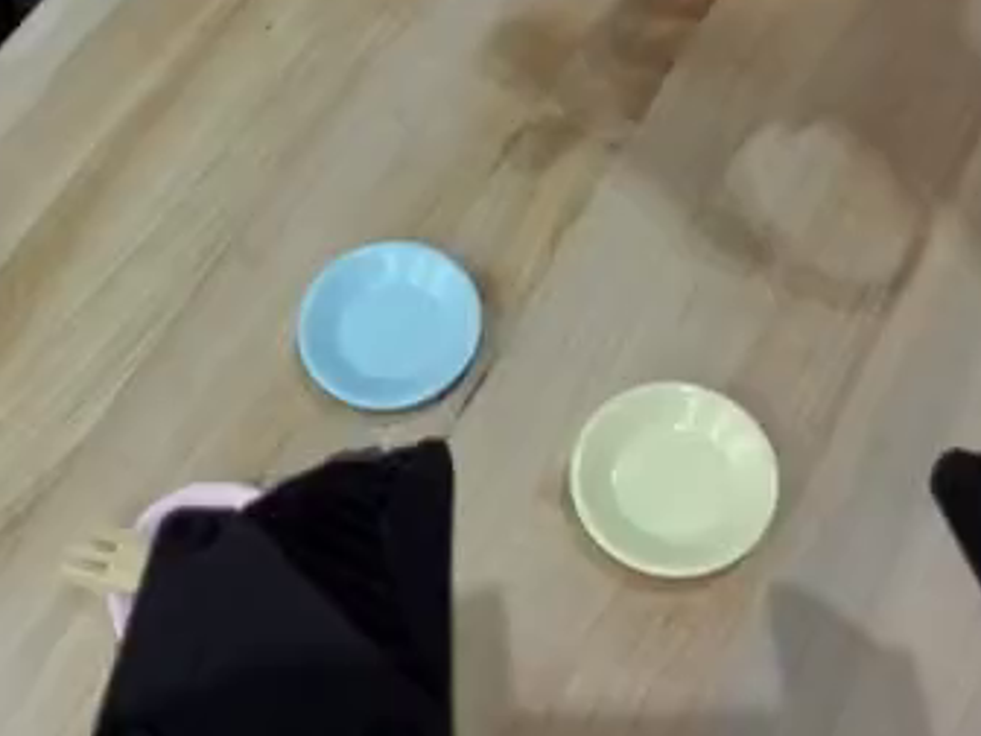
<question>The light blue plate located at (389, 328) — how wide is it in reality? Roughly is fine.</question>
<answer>About 0.08m across.</answer>
